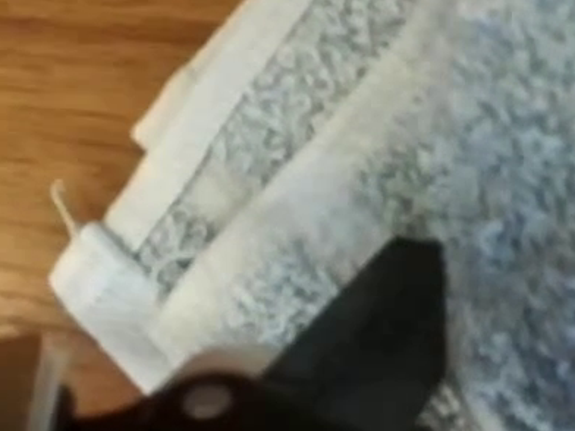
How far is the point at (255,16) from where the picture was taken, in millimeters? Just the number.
154
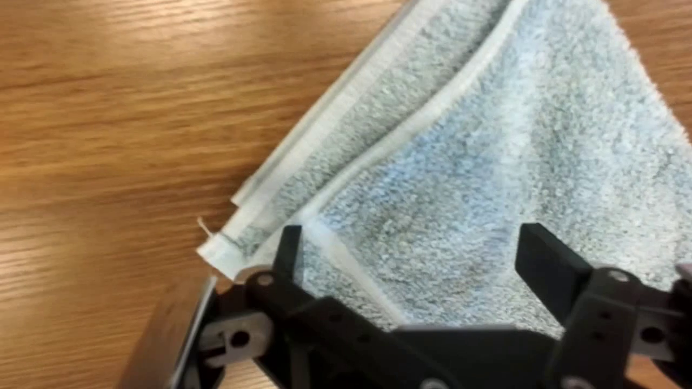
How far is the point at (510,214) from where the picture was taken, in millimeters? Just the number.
181
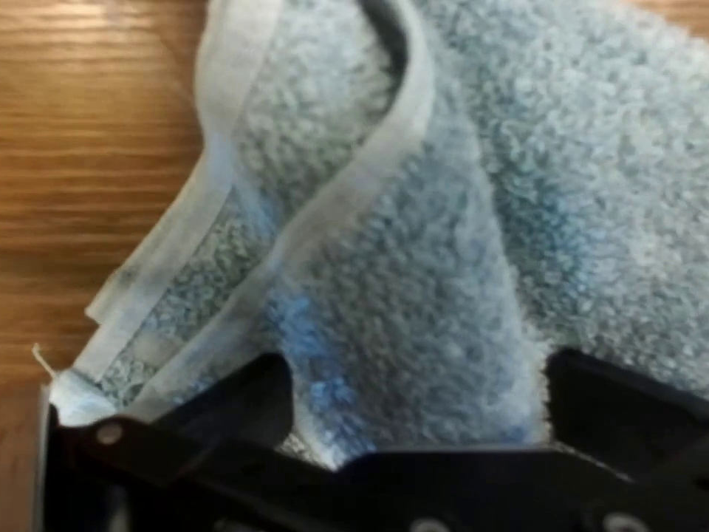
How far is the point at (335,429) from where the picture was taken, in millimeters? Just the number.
141
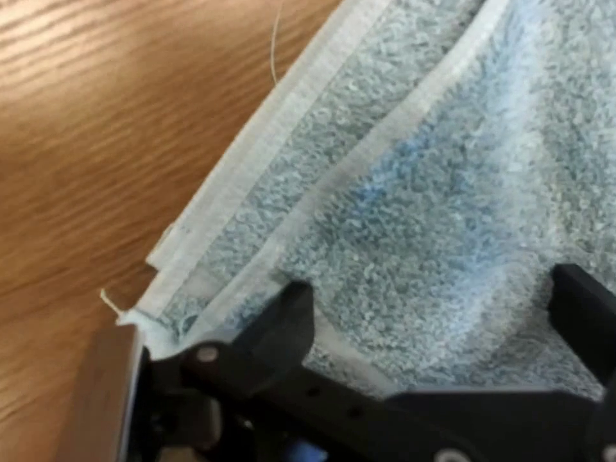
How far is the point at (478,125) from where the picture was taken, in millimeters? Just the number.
134
